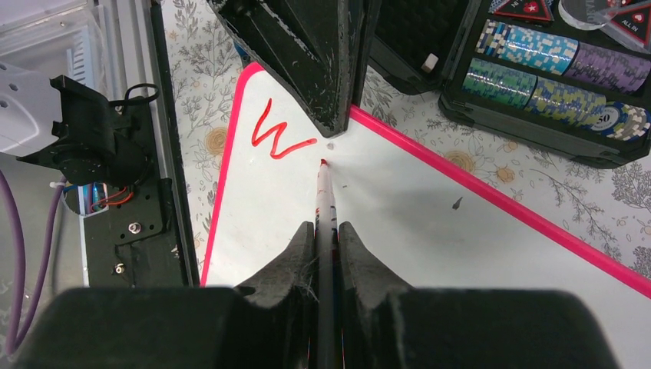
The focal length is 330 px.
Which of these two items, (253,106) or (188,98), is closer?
(253,106)

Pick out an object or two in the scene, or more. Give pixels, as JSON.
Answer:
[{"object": "marker", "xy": [324, 196]}]

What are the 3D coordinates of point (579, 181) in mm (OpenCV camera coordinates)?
(288, -8, 376)

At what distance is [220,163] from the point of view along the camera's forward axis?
0.433 meters

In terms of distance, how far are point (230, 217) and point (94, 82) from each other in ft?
1.295

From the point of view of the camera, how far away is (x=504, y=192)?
382 mm

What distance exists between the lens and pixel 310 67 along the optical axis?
6.14 inches

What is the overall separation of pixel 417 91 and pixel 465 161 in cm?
10.3

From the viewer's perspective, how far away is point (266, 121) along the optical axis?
0.202 meters

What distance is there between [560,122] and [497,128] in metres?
0.060

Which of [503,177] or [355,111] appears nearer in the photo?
[355,111]

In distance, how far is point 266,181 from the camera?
0.731ft

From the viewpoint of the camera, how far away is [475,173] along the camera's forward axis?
15.42 inches

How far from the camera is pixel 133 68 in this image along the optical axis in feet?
1.587

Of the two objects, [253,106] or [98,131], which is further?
[98,131]

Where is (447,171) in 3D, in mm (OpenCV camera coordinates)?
(57, -8, 160)

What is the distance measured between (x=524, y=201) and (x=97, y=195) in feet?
1.768

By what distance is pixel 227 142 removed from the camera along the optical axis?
22.7 centimetres
